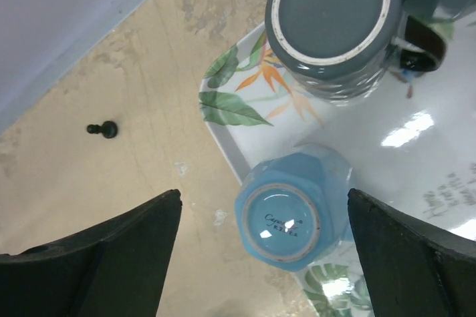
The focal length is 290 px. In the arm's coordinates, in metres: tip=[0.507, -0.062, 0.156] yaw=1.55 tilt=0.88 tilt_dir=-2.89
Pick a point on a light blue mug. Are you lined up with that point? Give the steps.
Light blue mug: pixel (290, 203)
Where the gripper would land if lowered straight down: (272, 207)
Gap right in the picture ≈ 0.010 m
Gap up in the picture ≈ 0.002 m
Picture right, in the arm's axes = (cos(yaw), sin(yaw)) = (cos(1.55), sin(1.55)) = (0.021, 1.000)
Picture up, in the arm's axes = (-sin(yaw), cos(yaw)) = (-1.000, 0.021)
Move = gap right * picture right + gap up * picture up = 0.010 * (0.021, 1.000) + 0.002 * (-1.000, 0.021) = (-0.002, 0.010) m
Goal = tip + move = (0.507, -0.062) + (-0.002, 0.010) = (0.505, -0.052) m
Length of the move = sqrt((-0.002)^2 + 0.010^2) = 0.010 m
Lined up (within 0.02 m)? 0.010 < 0.02, so yes
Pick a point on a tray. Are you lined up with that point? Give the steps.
Tray: pixel (428, 143)
Where the gripper would land if lowered straight down: (272, 207)
Gap right in the picture ≈ 0.102 m
Gap up in the picture ≈ 0.043 m
Picture right, in the arm's axes = (cos(yaw), sin(yaw)) = (cos(1.55), sin(1.55)) = (0.021, 1.000)
Picture up, in the arm's axes = (-sin(yaw), cos(yaw)) = (-1.000, 0.021)
Move = gap right * picture right + gap up * picture up = 0.102 * (0.021, 1.000) + 0.043 * (-1.000, 0.021) = (-0.041, 0.103) m
Goal = tip + move = (0.507, -0.062) + (-0.041, 0.103) = (0.466, 0.041) m
Length of the move = sqrt((-0.041)^2 + 0.103^2) = 0.111 m
Lined up (within 0.02 m)? 0.111 >= 0.02, so no
